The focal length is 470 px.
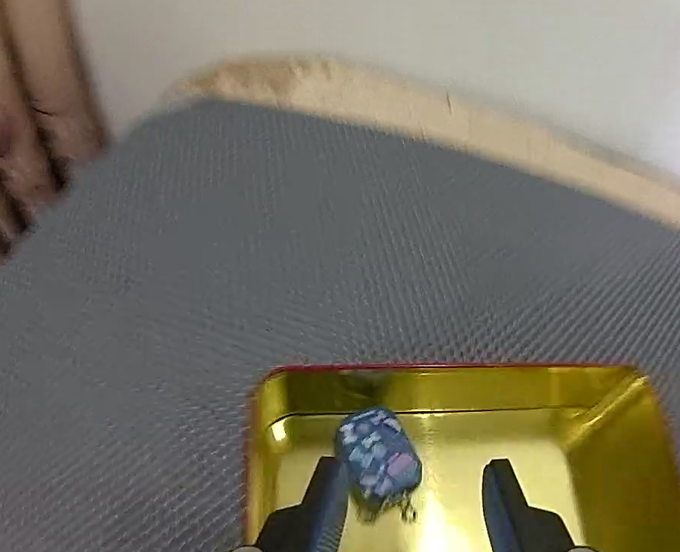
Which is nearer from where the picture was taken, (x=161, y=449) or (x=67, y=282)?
(x=161, y=449)

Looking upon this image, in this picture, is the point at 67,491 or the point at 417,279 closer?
the point at 67,491

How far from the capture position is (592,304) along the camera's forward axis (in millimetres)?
257

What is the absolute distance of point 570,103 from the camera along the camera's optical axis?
37.3 cm

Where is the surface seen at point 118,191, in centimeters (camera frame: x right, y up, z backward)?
(-17.6, 7.0, -33.6)

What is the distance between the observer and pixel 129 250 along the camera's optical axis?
294 mm

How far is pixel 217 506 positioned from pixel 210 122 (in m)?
0.318

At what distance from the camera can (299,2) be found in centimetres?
40.5

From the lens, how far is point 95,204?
32.9 cm

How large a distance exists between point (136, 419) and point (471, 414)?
6.70 inches

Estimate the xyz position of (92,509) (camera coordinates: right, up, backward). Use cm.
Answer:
(-12.8, -10.8, -18.6)

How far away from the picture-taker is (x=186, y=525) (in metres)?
0.183

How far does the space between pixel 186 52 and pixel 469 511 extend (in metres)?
0.549

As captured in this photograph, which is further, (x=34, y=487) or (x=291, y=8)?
(x=291, y=8)

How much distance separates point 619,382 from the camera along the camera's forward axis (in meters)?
0.175

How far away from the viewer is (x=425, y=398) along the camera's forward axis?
0.658 feet

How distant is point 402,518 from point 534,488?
63 mm
